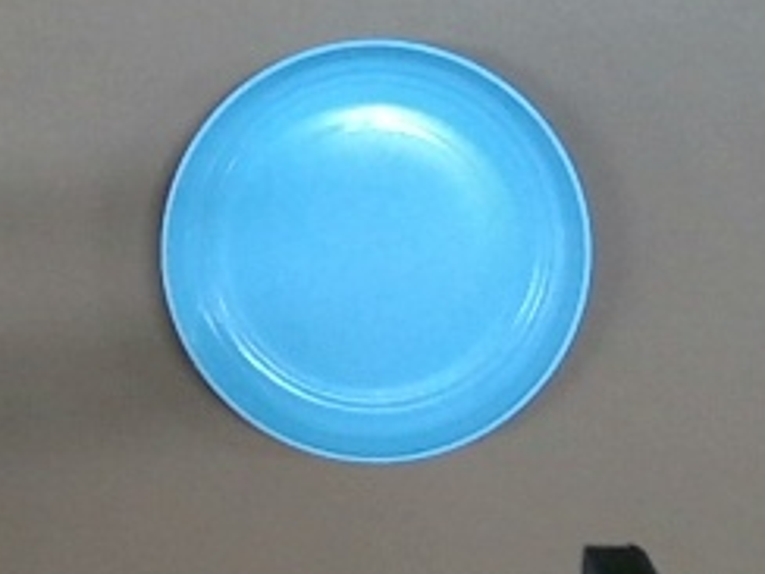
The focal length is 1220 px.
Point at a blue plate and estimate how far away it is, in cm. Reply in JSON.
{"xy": [374, 227], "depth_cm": 57.4}
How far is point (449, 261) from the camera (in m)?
0.572
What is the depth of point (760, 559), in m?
0.587
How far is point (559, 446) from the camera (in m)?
0.586
